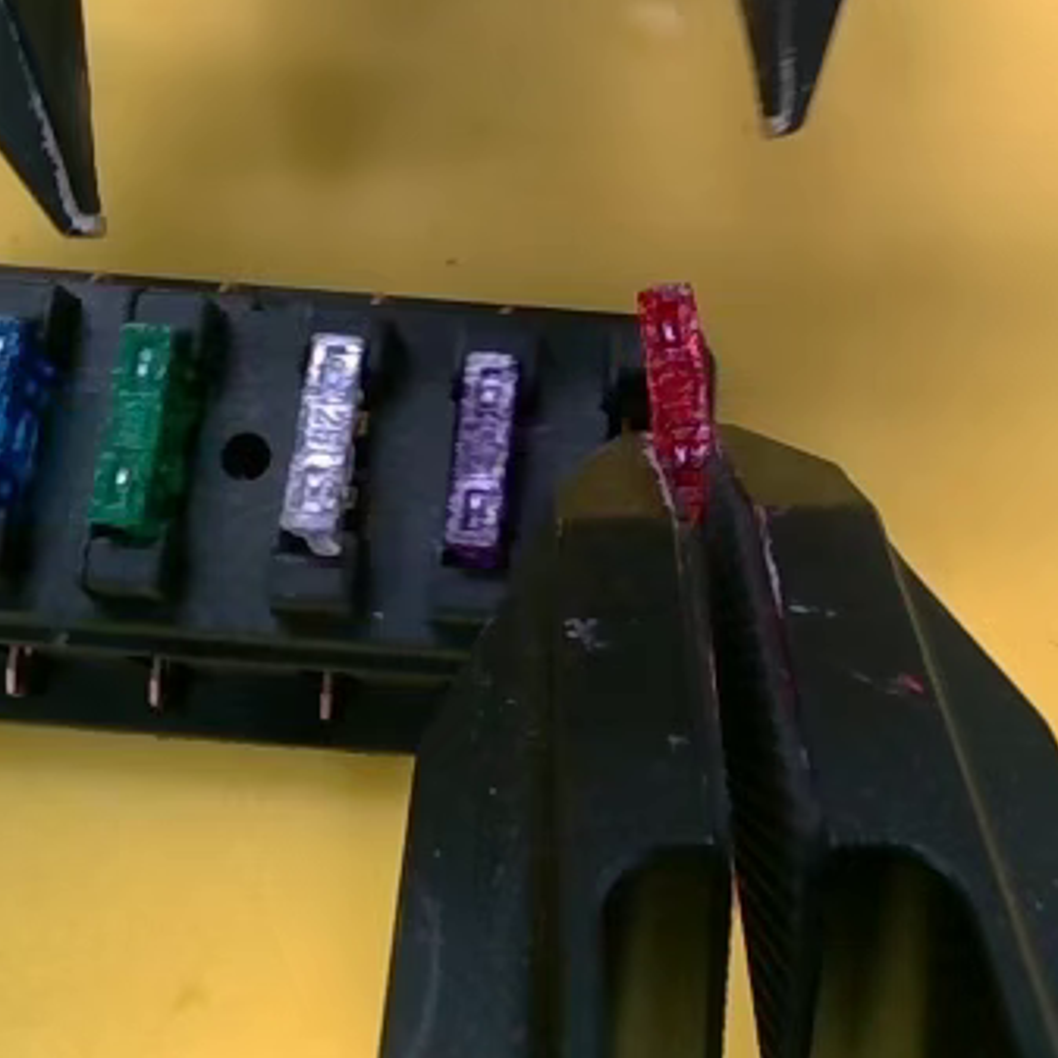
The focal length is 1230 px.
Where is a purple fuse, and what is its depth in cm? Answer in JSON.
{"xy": [478, 500], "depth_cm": 11.0}
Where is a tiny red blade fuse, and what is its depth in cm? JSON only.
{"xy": [673, 337], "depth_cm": 10.7}
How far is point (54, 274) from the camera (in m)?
0.128
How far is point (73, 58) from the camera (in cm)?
12.4
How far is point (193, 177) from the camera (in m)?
0.156
